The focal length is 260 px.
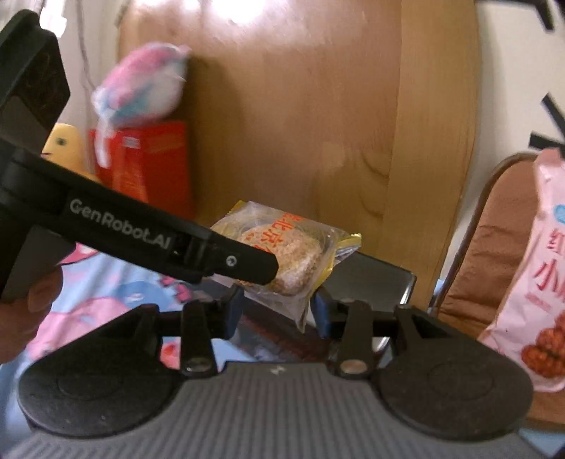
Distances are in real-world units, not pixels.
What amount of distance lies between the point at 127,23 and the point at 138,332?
29.97 inches

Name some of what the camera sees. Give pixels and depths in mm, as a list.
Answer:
- red box (152, 166): 369 mm
- pink-blue soft toy (141, 85): 308 mm

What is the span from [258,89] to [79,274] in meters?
0.382

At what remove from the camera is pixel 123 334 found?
0.069m

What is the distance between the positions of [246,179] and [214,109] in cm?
12.9

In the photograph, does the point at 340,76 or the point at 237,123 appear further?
the point at 237,123

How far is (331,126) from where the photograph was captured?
29.2 cm

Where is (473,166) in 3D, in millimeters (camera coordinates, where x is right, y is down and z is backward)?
(217, -65, -220)

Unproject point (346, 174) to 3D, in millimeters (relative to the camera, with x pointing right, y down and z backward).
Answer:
(88, -63, -309)

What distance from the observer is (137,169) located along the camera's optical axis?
36.9 centimetres

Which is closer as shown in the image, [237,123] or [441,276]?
[441,276]

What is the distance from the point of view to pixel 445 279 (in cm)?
27.7

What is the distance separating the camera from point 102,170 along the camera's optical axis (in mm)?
422

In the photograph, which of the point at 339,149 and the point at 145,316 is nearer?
the point at 145,316

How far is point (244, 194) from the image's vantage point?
41.7 centimetres

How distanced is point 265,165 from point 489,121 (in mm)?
304

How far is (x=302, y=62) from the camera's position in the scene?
0.277 meters

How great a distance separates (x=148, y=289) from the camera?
311 mm
